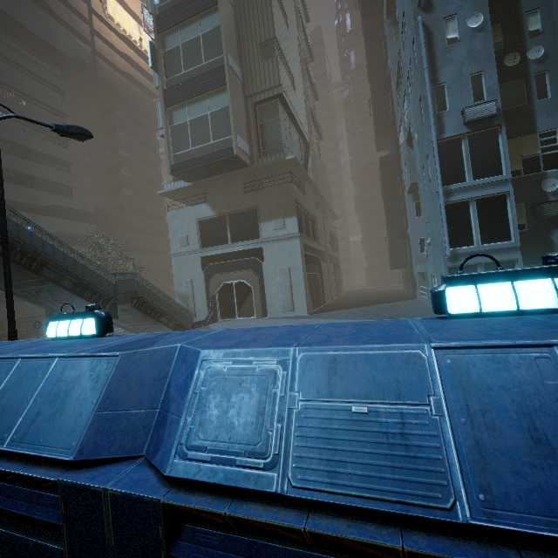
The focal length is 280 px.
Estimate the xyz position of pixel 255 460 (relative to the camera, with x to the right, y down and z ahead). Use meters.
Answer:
(-0.15, 1.19, 1.82)

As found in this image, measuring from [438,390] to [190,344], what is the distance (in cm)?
218

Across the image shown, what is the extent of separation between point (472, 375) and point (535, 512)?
2.10 feet

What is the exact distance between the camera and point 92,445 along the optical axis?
236 centimetres

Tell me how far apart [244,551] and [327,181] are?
42393 millimetres

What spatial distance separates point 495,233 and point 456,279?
13073mm

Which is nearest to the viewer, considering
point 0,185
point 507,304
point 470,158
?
point 507,304

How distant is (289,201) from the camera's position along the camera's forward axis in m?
21.4

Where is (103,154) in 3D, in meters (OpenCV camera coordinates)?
(-26.66, -18.86, 42.34)

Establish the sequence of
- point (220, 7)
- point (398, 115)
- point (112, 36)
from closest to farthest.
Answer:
point (220, 7)
point (398, 115)
point (112, 36)

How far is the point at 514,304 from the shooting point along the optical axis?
2500 millimetres

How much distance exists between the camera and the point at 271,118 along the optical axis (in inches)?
889

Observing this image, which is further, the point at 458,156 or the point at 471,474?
the point at 458,156

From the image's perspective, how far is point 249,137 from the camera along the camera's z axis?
22.4 metres

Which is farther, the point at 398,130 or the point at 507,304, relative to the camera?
the point at 398,130

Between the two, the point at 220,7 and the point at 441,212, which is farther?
the point at 220,7

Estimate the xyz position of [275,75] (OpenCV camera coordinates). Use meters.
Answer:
(-0.31, -15.90, 21.80)

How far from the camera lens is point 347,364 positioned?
199cm

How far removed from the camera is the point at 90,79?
39188 mm

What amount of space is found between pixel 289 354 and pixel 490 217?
14.7m

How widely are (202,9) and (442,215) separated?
22870 mm

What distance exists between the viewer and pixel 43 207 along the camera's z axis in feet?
101

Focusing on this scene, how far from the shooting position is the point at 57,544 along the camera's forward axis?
227 cm
